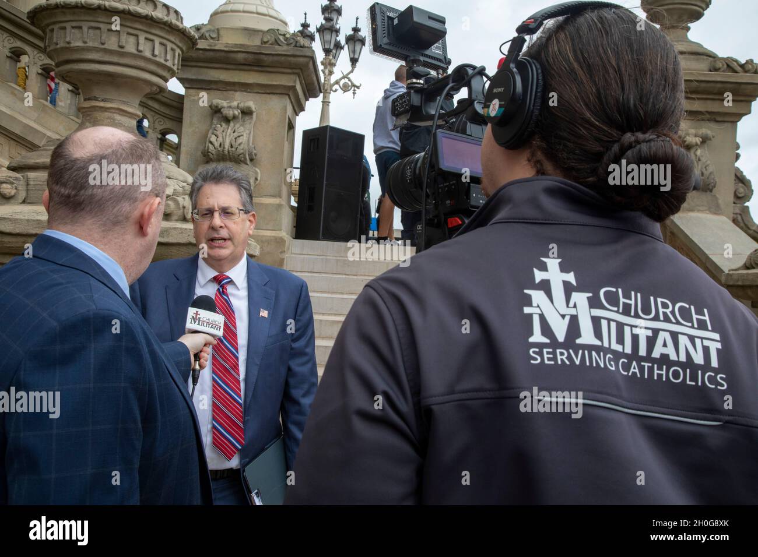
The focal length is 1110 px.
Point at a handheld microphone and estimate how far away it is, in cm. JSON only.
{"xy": [202, 324], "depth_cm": 249.4}
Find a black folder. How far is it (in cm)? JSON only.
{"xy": [267, 475], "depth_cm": 263.6}
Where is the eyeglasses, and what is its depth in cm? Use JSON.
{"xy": [221, 213], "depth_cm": 289.8}
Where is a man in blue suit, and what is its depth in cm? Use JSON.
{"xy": [248, 340], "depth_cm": 271.7}
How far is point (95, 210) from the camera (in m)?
2.044
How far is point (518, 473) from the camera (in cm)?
155.2
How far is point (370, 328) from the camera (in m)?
1.578
